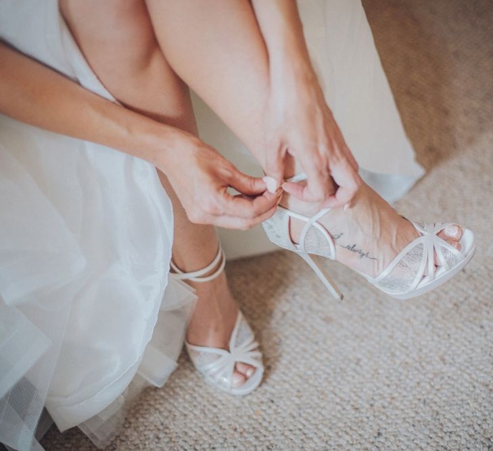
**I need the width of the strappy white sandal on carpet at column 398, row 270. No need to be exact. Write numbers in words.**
Eighty-one millimetres

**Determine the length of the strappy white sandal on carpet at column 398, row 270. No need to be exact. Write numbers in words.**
Two hundred twenty-one millimetres

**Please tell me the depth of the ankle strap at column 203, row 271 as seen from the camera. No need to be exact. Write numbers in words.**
Eight hundred ninety millimetres

